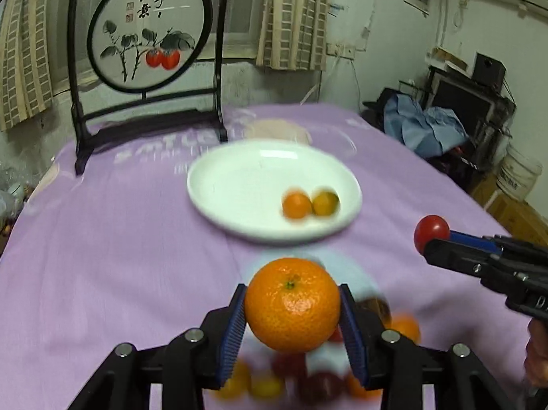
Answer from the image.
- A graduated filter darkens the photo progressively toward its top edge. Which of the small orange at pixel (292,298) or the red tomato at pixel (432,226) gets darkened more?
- The red tomato
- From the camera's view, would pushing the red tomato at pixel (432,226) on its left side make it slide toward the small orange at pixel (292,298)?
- No
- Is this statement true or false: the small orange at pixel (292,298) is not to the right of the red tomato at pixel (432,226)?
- True
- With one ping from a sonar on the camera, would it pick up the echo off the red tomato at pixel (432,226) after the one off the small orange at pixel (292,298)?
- Yes
